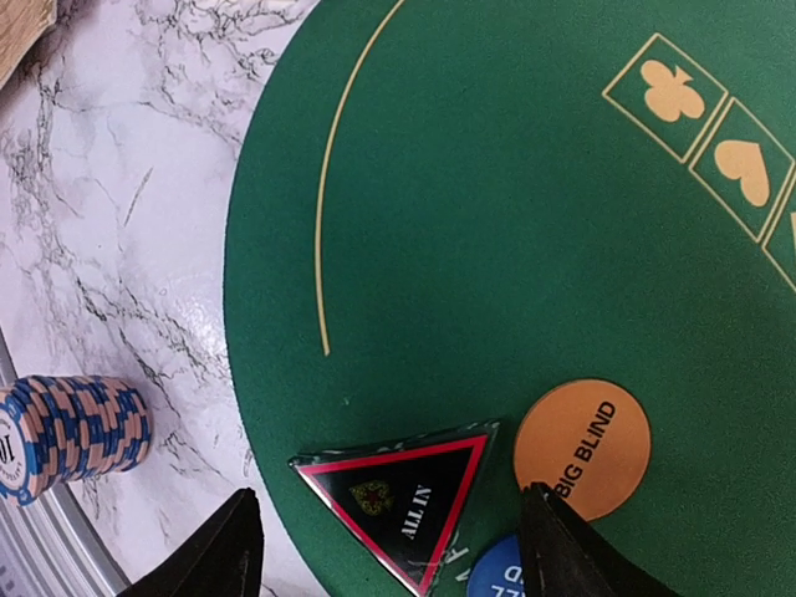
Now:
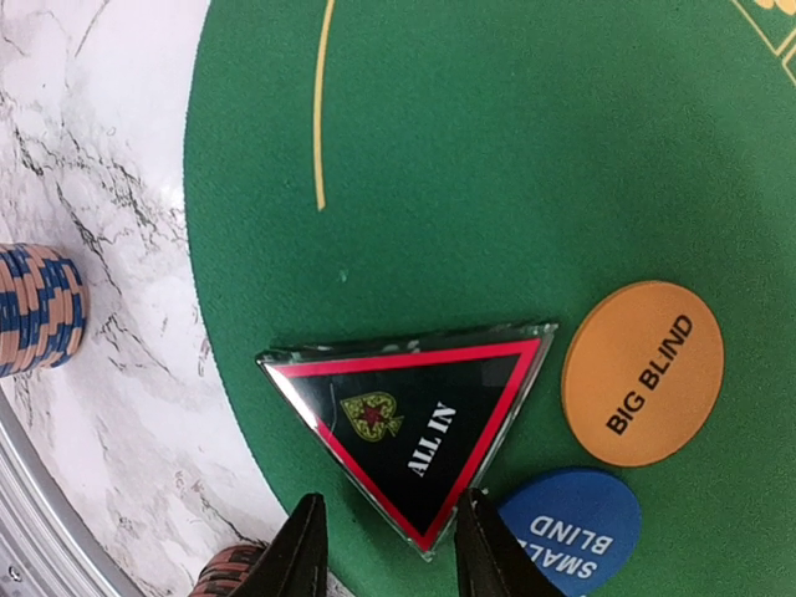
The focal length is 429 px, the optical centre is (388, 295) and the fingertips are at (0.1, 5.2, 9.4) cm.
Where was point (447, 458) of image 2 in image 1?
[429, 524]
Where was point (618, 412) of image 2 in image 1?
[560, 481]
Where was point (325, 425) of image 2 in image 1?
[339, 506]
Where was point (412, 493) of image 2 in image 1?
[407, 552]
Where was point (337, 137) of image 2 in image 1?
[335, 302]
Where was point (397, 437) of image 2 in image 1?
[391, 511]
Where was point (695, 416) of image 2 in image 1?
[629, 478]
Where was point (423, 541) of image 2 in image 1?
[420, 588]
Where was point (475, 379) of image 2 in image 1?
[444, 467]
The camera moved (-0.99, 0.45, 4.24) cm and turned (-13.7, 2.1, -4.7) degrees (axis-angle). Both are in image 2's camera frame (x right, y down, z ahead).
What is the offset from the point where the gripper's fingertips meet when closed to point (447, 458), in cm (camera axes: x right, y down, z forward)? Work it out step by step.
Same point in image 1: (429, 524)
Lens distortion: too large to triangulate
Depth by eye ≈ 9.3 cm
Right of the camera ≈ 1.4 cm
Down from the camera ≈ 3.8 cm
Offset = (right, down, depth) - fingertips = (1.4, 3.8, 9.3) - (0.1, 5.2, 9.4) = (1.3, -1.4, -0.1) cm
Would the fingertips close on that exact spot? maybe
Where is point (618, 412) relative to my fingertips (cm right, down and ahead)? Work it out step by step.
Same point in image 1: (560, 481)
Lens distortion: too large to triangulate
Depth by eye ≈ 9.4 cm
Right of the camera ≈ 5.8 cm
Down from the camera ≈ 2.9 cm
Offset = (right, down, depth) - fingertips = (5.8, 2.9, 9.4) - (0.1, 5.2, 9.4) = (5.7, -2.3, 0.0) cm
Would the fingertips close on that exact spot? no
